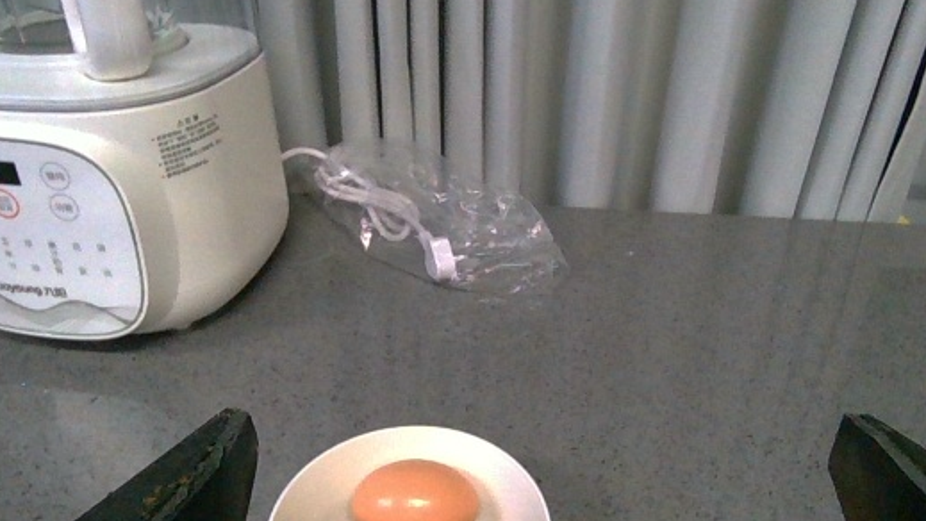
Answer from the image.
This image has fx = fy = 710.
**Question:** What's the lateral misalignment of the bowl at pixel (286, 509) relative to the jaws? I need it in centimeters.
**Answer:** 8.9cm to the left, roughly.

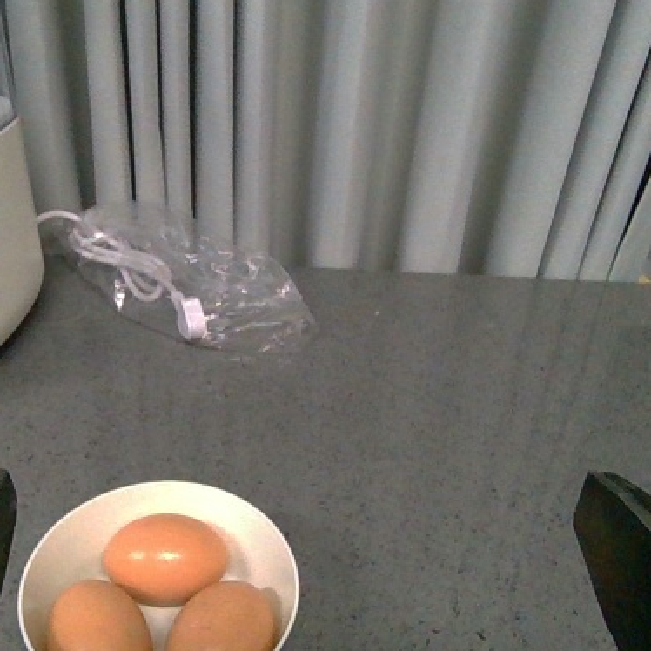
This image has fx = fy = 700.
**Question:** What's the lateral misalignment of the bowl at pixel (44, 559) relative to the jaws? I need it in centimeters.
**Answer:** 9.0cm to the left, roughly.

